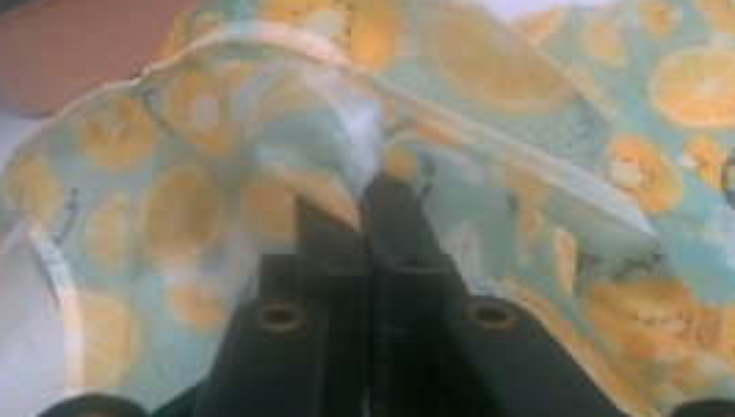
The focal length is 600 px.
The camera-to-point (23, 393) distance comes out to 22.6 cm.
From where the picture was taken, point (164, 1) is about 32.6 cm away.
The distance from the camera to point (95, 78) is 33.1 cm.
